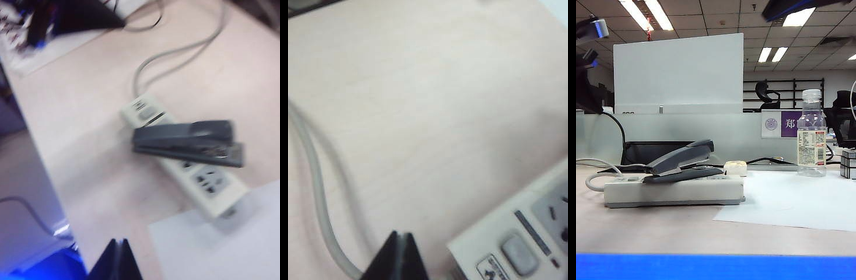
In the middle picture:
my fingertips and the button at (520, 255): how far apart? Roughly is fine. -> 12 cm
